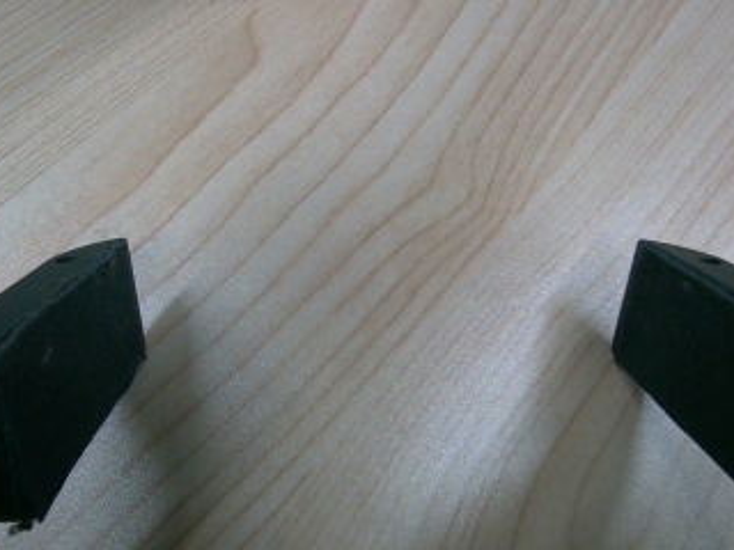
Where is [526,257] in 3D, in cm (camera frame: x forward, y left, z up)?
(10.7, -3.4, 0.4)

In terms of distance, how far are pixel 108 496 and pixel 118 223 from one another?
5.4cm

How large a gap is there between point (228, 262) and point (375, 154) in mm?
41

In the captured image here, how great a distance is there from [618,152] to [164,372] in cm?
11.1

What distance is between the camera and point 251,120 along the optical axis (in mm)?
117

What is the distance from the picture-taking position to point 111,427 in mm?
90

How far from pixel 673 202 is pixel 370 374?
0.258ft

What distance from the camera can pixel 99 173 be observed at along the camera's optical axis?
0.358ft

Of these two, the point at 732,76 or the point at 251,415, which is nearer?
the point at 251,415

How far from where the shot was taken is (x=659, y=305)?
0.258ft

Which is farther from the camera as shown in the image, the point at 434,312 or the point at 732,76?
the point at 732,76

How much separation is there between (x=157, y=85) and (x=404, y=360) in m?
0.089

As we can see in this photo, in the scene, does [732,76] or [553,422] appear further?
[732,76]

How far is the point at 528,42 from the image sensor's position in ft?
0.427

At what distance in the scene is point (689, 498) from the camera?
0.297ft

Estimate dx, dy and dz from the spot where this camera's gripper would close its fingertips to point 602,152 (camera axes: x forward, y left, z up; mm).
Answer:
(6, -50, 31)

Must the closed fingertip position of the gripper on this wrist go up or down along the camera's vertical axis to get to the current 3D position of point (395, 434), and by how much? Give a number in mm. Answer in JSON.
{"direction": "down", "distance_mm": 27}

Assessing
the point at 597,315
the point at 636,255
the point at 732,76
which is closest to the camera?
the point at 636,255

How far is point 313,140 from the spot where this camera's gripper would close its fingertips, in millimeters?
38

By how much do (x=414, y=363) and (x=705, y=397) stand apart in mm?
46

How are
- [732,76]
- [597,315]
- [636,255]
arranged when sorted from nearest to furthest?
[636,255], [597,315], [732,76]

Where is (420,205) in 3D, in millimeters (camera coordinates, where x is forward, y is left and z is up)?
(110, -12, 15)

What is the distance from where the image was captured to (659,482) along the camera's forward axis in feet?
0.300

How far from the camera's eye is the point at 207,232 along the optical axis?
0.105 m

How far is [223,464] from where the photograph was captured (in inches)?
3.49

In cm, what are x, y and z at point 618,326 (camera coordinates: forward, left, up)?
(9.8, -4.9, -1.0)

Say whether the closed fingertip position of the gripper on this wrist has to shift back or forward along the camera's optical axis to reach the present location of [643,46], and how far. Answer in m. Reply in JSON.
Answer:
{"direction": "forward", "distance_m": 0.020}
